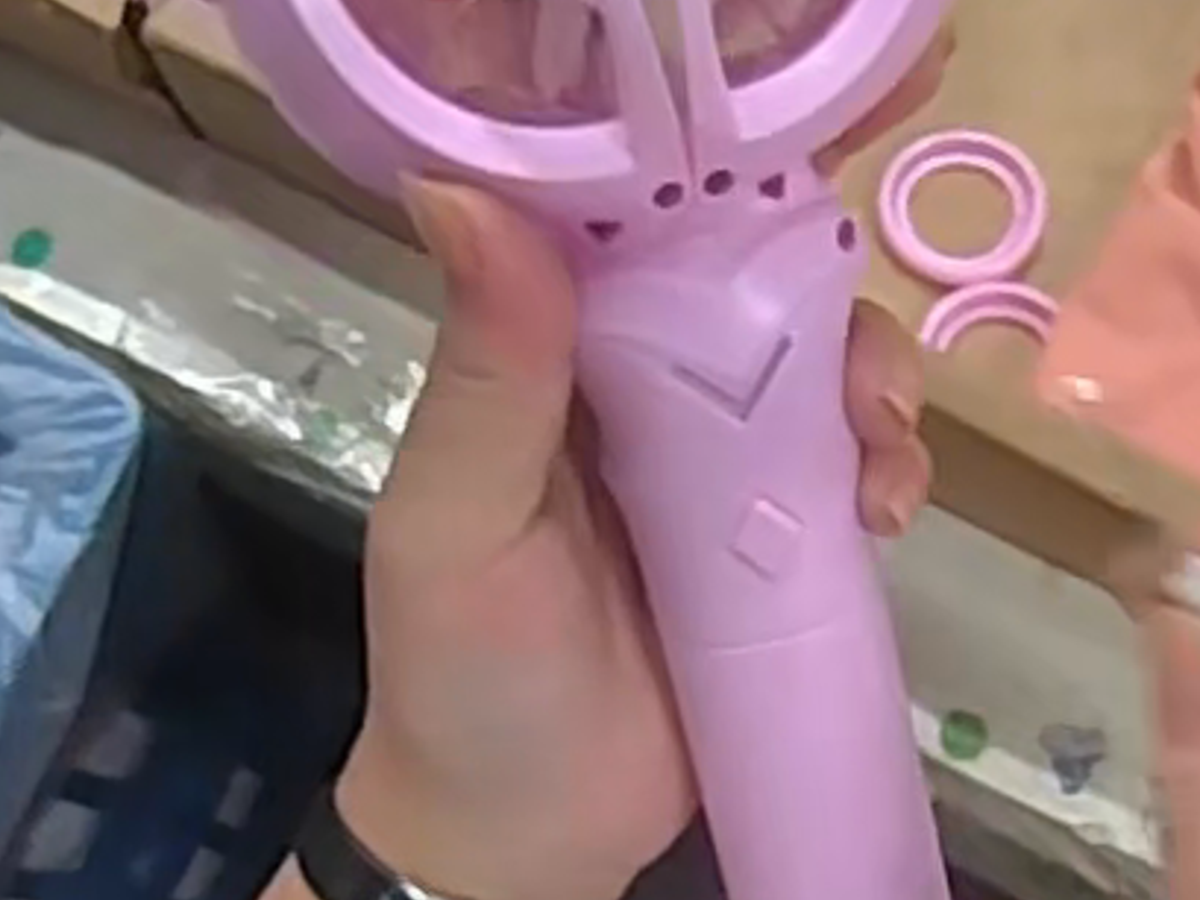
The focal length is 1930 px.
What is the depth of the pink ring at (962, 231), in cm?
43.4
